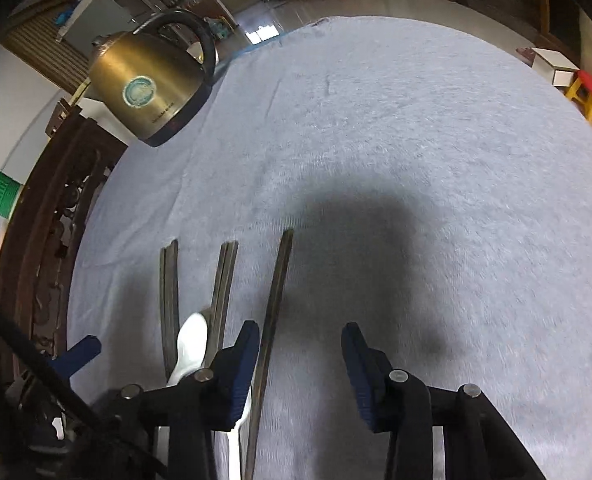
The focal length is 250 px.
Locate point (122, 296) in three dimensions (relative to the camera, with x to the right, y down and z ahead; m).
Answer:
(-0.214, 0.065, 0.252)

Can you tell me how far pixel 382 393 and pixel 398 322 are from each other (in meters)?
0.067

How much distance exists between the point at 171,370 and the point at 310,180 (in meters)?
0.198

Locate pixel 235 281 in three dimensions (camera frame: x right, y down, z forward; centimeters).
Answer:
(-4.5, 3.1, 18.4)

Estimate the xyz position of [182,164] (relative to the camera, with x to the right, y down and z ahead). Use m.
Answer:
(-0.143, -0.098, 0.288)

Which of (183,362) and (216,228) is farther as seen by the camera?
(216,228)

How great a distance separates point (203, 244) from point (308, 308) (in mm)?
116

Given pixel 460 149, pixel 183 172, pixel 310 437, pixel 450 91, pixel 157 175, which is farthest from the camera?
pixel 157 175

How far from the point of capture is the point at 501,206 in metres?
0.122

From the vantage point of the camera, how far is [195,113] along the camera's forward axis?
13.49 inches

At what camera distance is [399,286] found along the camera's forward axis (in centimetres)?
13.5

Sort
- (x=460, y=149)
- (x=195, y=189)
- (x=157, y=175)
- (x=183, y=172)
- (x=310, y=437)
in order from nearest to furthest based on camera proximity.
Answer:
(x=310, y=437) → (x=460, y=149) → (x=195, y=189) → (x=183, y=172) → (x=157, y=175)

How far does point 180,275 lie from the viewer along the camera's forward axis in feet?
0.701

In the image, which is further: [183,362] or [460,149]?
[183,362]

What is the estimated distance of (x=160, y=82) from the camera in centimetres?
27.7

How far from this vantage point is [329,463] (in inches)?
4.19

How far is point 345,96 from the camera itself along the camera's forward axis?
21.4 centimetres

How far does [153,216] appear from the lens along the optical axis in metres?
0.274

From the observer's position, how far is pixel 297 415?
12.8cm

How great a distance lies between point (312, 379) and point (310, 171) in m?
0.149

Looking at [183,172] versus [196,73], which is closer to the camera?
[183,172]

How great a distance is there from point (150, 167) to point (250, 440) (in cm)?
38.3

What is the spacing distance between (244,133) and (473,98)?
23.2 centimetres
